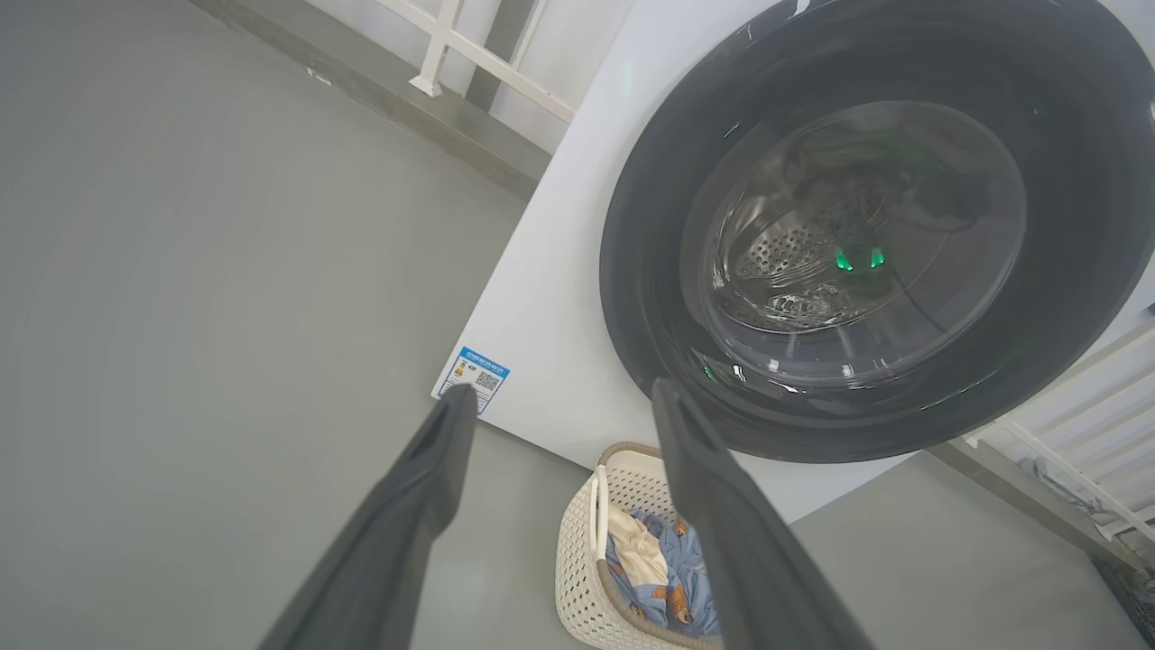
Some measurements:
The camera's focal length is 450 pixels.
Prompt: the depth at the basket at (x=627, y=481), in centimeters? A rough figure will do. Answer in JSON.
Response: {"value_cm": 62}

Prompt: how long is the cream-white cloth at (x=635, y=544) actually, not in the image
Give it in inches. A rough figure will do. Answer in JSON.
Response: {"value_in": 4}

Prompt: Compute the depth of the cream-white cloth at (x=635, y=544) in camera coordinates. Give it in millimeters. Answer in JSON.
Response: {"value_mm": 528}

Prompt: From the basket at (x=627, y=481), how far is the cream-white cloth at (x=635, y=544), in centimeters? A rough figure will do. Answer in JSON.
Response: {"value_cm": 10}

